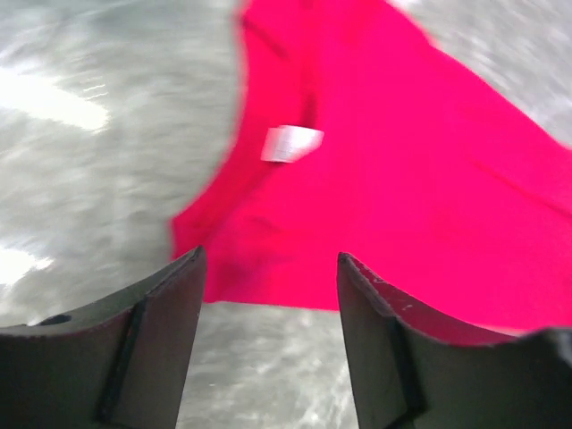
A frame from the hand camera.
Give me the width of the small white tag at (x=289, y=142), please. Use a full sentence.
The breadth of the small white tag at (x=289, y=142) is about 0.025 m.
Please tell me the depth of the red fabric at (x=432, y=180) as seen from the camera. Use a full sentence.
Looking through the camera, the red fabric at (x=432, y=180) is about 0.338 m away.
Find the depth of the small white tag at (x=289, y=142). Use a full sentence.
The image puts the small white tag at (x=289, y=142) at a depth of 0.245 m.
